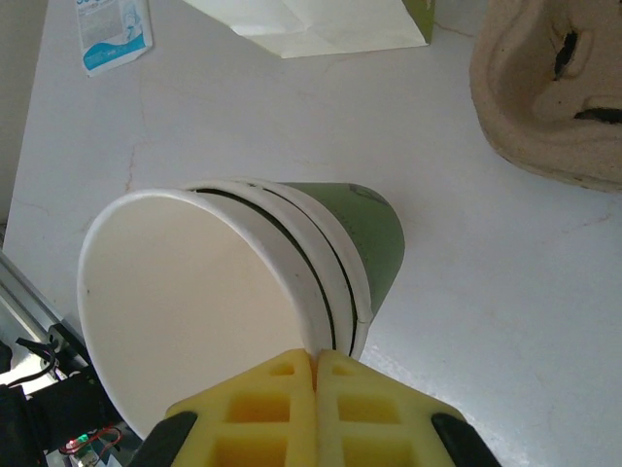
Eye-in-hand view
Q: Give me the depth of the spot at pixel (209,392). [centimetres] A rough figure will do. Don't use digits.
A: seven centimetres
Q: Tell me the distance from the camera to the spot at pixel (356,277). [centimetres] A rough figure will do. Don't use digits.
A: eleven centimetres
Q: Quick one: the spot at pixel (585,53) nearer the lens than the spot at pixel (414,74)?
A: yes
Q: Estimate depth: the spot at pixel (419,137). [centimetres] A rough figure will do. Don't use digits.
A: twenty-four centimetres
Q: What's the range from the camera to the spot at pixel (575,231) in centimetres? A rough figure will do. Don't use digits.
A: twenty-one centimetres
